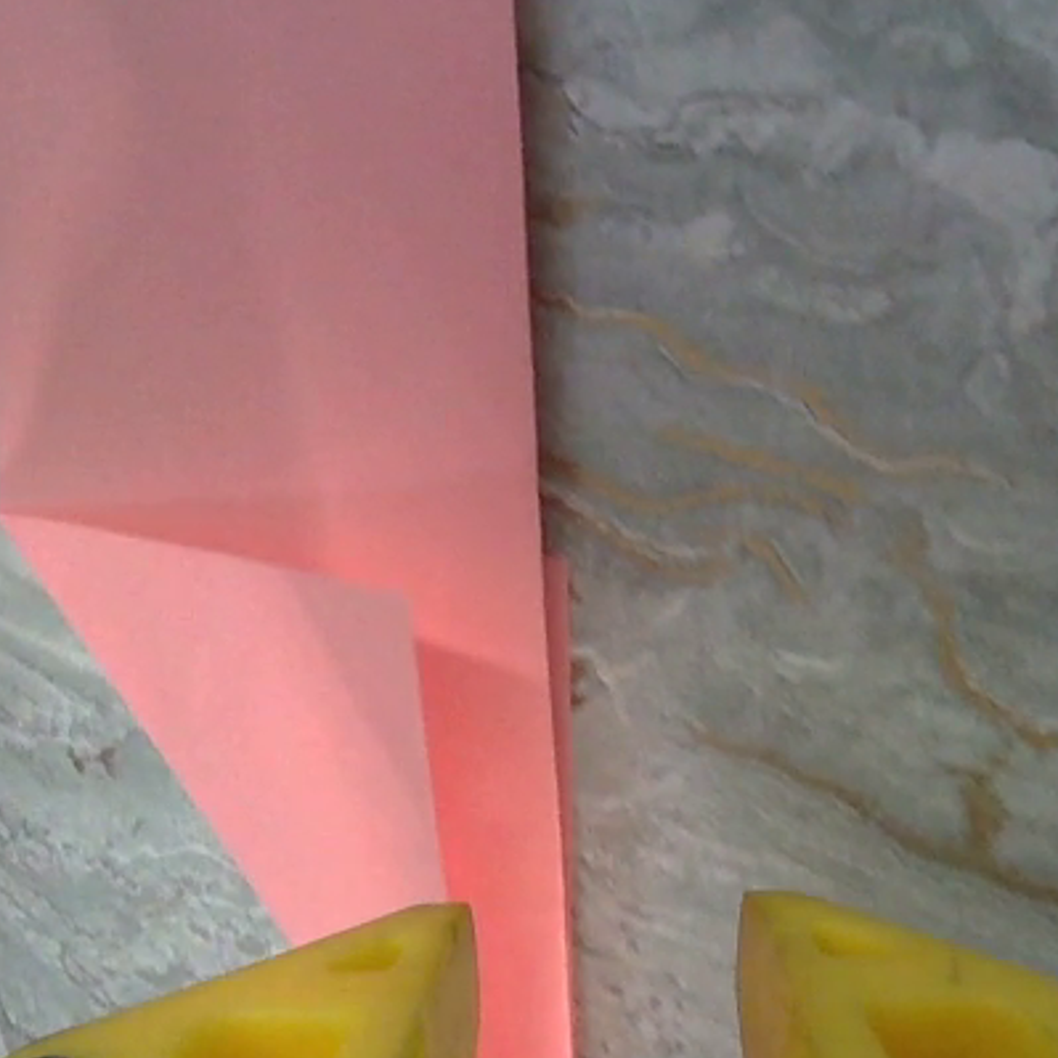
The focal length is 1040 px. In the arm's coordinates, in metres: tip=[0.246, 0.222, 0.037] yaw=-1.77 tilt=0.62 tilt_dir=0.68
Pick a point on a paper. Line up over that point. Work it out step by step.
Paper: at (250, 160)
Where the gripper would land: (710, 868)
Gap right in the image ≈ -0.060 m
Gap up in the image ≈ 0.086 m
Image right, in the arm's axes = (cos(yaw), sin(yaw)) = (cos(-1.77), sin(-1.77)) = (-0.198, -0.980)
Image up, in the arm's axes = (-sin(yaw), cos(yaw)) = (0.980, -0.198)
Move = gap right × image right + gap up × image up = -0.060 × (-0.198, -0.980) + 0.086 × (0.980, -0.198) = (0.096, 0.042) m
Goal = tip + move = (0.246, 0.222) + (0.096, 0.042) = (0.342, 0.264) m
Length of the move = √(0.096² + 0.042²) = 0.105 m
Lined up already (within 0.02 m)? 0.105 ≥ 0.02, so no
